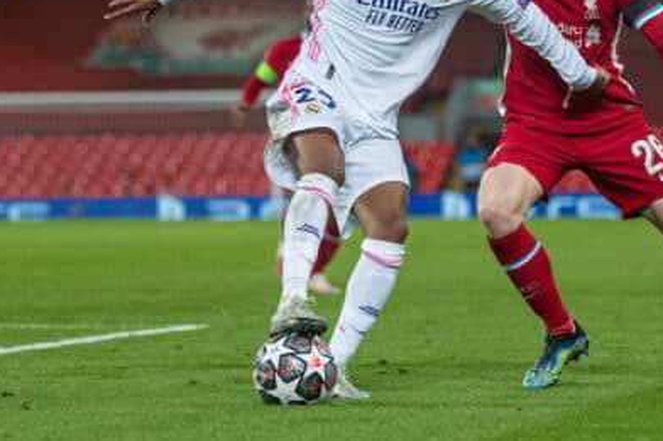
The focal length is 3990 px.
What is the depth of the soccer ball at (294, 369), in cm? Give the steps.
Edges: (252, 372), (337, 372)
Physical size ≈ 29.7 cm
Apparent size = 337 − 252 = 85 px
Depth = focal length × physical size / apparent size = 3990 × 29.7 / 85 = 1394.2 cm
